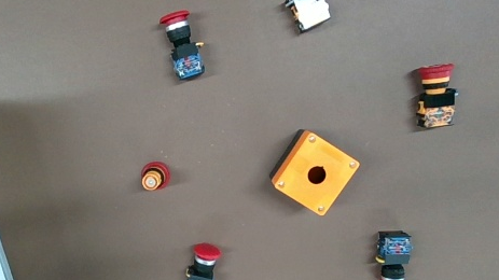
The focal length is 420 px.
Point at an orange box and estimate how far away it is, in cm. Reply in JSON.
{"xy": [313, 172], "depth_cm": 50.5}
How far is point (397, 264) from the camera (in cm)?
56.5
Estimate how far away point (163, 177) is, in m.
0.548
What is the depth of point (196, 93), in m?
0.542
